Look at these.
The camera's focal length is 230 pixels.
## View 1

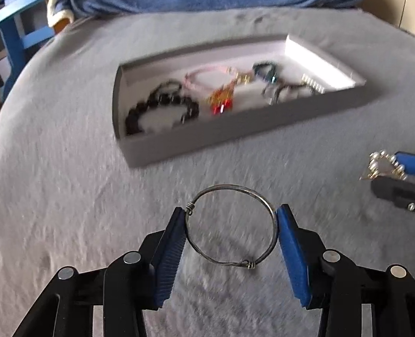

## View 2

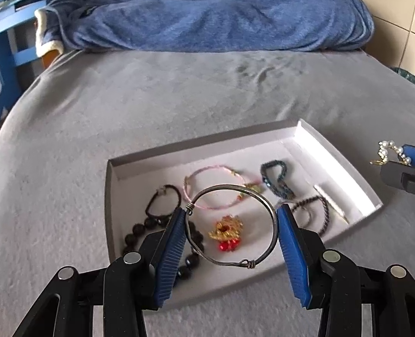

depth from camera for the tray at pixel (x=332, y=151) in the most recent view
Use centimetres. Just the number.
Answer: 29.4
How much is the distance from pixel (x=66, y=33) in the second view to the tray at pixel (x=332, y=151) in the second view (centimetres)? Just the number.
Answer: 89.0
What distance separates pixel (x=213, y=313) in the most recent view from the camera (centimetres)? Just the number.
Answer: 18.8
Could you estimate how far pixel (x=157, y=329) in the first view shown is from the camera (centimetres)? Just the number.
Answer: 12.5
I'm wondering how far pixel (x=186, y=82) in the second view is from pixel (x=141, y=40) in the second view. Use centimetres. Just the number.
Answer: 37.5
